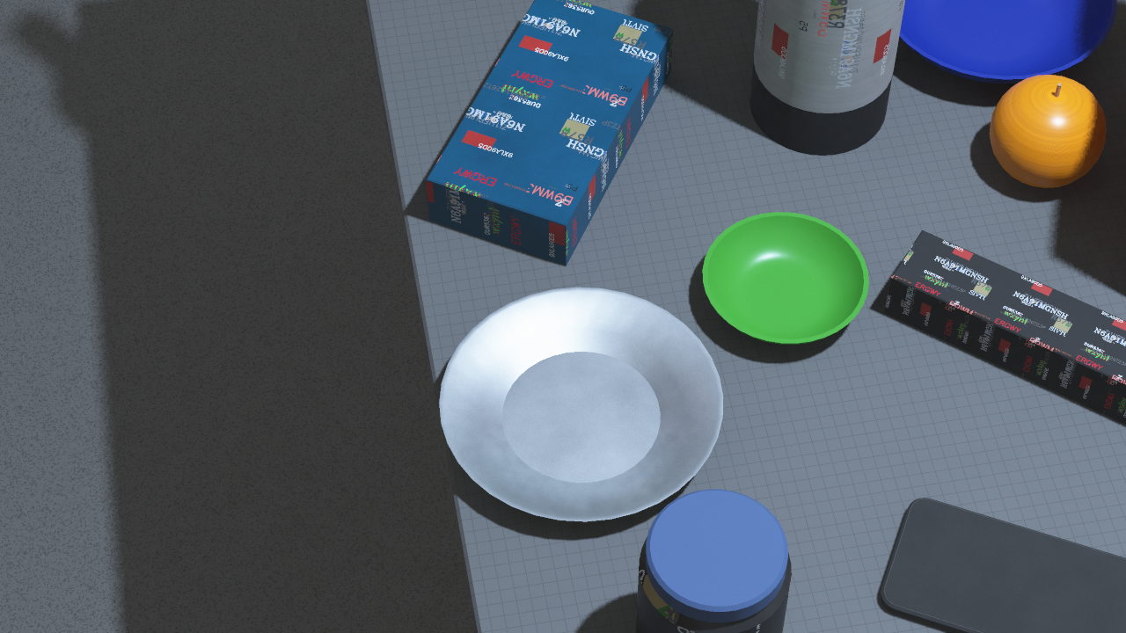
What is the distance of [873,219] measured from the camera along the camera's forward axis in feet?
4.55

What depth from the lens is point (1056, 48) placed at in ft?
4.80

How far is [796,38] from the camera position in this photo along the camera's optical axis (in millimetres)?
1343

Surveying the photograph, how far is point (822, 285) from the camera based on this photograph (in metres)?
1.35

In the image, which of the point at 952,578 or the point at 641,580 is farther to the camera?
the point at 952,578

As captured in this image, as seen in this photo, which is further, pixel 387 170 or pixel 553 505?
pixel 387 170

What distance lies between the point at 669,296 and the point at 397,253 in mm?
958

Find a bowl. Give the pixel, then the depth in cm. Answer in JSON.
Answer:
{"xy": [786, 278], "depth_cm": 135.5}

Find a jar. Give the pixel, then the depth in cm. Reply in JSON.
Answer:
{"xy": [713, 567], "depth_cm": 111.4}

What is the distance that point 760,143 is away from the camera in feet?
4.67

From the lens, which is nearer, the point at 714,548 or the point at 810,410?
the point at 714,548

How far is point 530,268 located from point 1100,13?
1.365ft

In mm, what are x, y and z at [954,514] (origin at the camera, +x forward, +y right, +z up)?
(1250, 218, -111)

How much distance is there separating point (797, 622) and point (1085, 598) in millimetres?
157

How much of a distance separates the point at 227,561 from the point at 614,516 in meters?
0.90

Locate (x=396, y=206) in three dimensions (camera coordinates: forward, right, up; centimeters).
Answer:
(231.6, -17.2, 11.4)

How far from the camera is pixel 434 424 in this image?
2.15 m

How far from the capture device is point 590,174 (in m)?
1.36

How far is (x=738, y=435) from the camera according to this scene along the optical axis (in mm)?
1291
